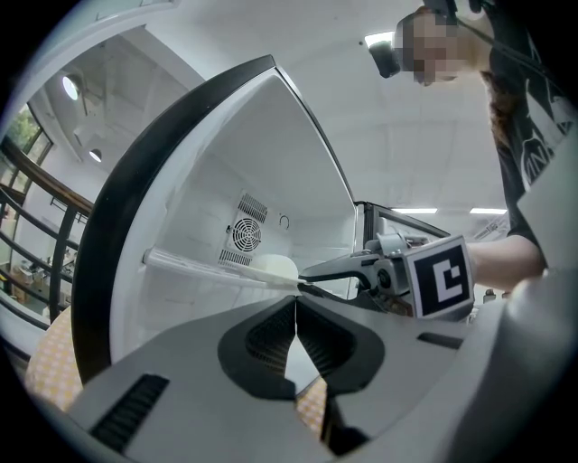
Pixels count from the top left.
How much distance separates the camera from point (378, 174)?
Approx. 2.81 meters.

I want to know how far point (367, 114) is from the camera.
Approx. 1.76 meters.

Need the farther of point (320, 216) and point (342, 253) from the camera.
Point (320, 216).

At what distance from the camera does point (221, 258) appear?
Approx. 0.27 meters.

